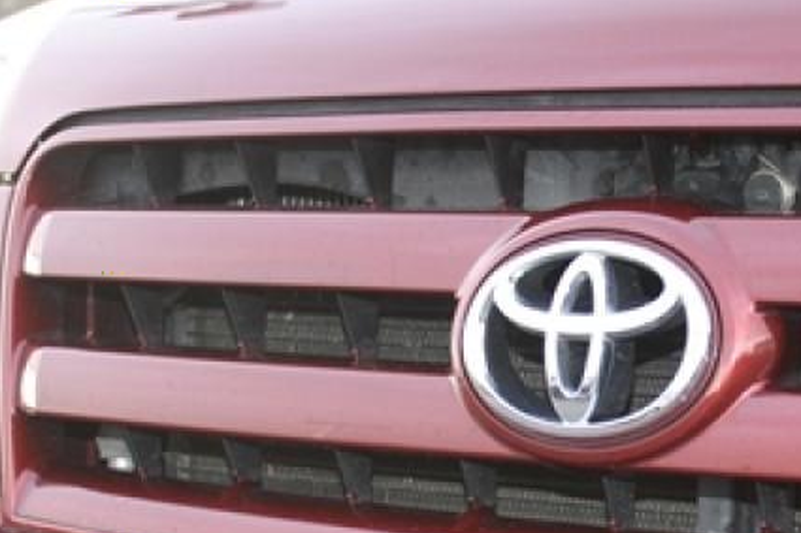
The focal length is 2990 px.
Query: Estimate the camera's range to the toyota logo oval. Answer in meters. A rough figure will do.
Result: roughly 1.6 meters
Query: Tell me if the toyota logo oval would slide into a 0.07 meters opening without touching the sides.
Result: no
